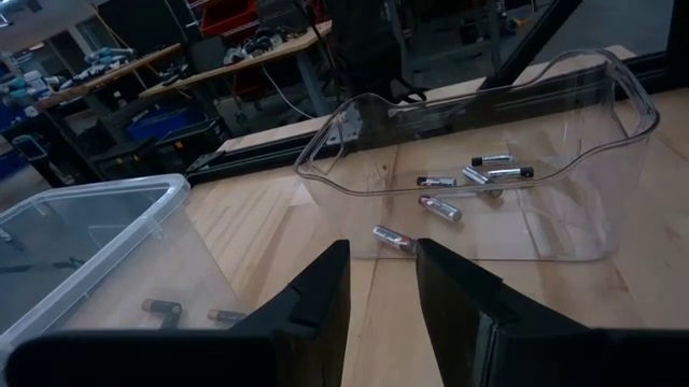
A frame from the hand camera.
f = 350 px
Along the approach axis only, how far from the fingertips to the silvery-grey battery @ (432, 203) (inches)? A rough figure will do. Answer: 10 inches
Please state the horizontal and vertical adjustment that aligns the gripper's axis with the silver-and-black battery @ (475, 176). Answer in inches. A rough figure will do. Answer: right by 5 inches; down by 2 inches
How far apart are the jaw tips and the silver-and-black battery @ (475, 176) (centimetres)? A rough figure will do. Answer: 29 centimetres
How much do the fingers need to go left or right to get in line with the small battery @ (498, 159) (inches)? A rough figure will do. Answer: right by 6 inches
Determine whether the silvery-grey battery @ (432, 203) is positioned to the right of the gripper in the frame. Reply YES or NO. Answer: YES
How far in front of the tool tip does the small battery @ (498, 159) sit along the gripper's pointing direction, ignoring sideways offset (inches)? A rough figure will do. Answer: 11 inches
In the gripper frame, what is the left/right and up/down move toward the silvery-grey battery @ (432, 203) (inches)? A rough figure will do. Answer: right by 3 inches; down by 3 inches
